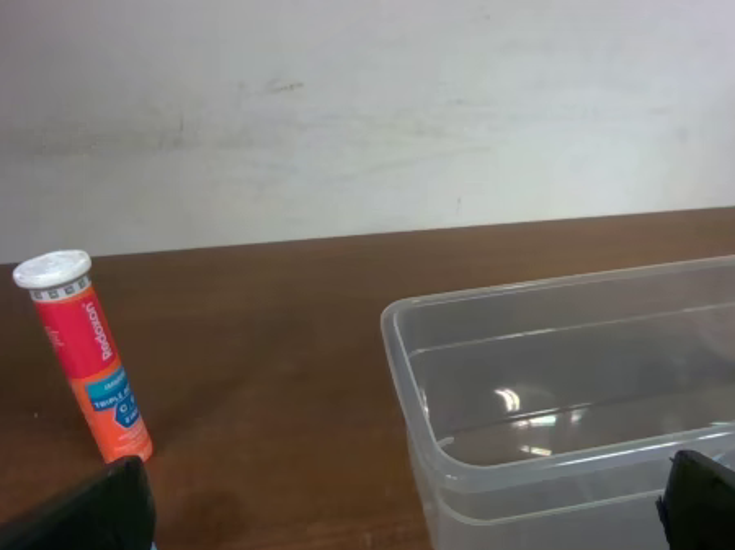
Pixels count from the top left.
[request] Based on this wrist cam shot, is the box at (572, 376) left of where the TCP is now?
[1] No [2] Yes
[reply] [1] No
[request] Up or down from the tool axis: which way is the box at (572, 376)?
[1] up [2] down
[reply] [2] down
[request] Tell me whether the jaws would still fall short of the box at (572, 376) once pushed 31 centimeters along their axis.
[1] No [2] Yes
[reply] [1] No
